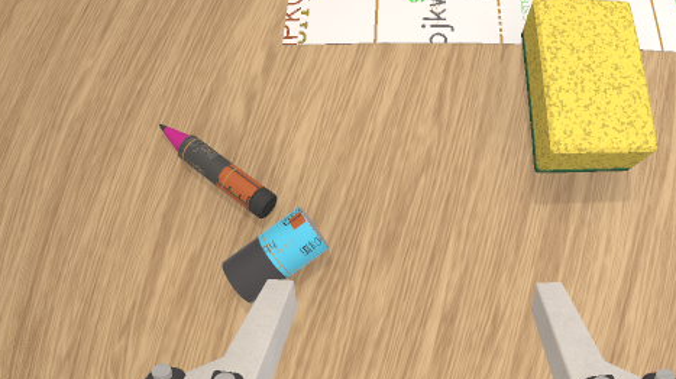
Give me the range from the camera to the battery at pixel (274, 255). (in centimetres)
=> Roughly 23.3 cm from the viewpoint.
Distance and direction, both horizontal and vertical, from the gripper's aim to the sponge at pixel (585, 87)? (in centimetres)
=> Approximately 8.4 cm right and 3.7 cm up.
On which side, left or right, of the fingers is the battery at pixel (274, 255)?
=> Left, that's it.
Relative to my gripper, is the marker at pixel (222, 172) on the left or the right?
=> Left!
Would lining up on the surface at (262, 203) mean heading right? (Y/N)
=> N
How much distance separates the camera from the sponge at pixel (585, 87)? (in centimetres)
=> 24.0 cm, roughly.
